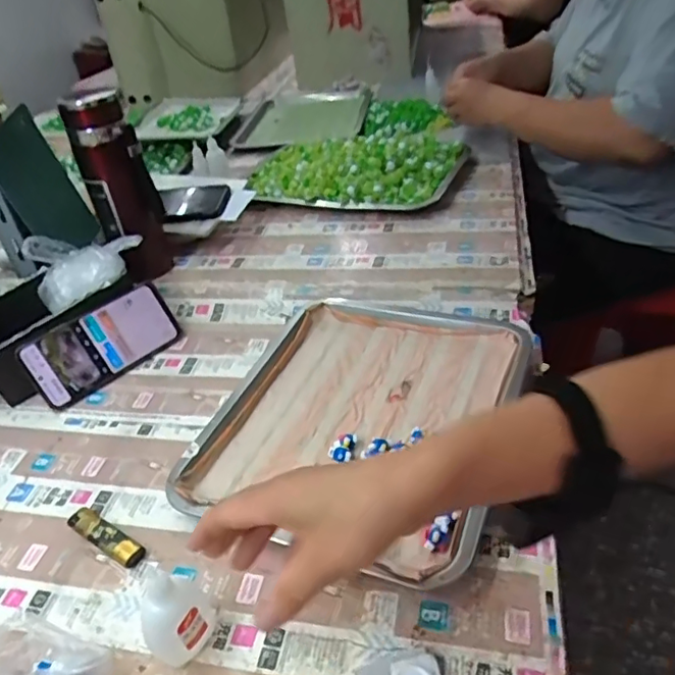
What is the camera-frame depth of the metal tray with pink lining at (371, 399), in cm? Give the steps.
Edge pixels: (174, 465), (475, 555)
Real size across the view ~ 29.8 cm
Size in pixels = sqrt((475 - 174)**2 + (555 - 465)**2) = 314 px
Focal length ~ 590 px
Depth = focal length * real size / size in pixels = 590 * 29.8 / 314 = 56.0 cm
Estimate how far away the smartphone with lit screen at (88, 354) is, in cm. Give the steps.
Edge pixels: (29, 381), (163, 301)
Real size across the view ~ 17.4 cm
Size in pixels = sqrt((163 - 29)**2 + (381 - 301)**2) = 156 px
Depth = focal length * real size / size in pixels = 590 * 17.4 / 156 = 65.8 cm
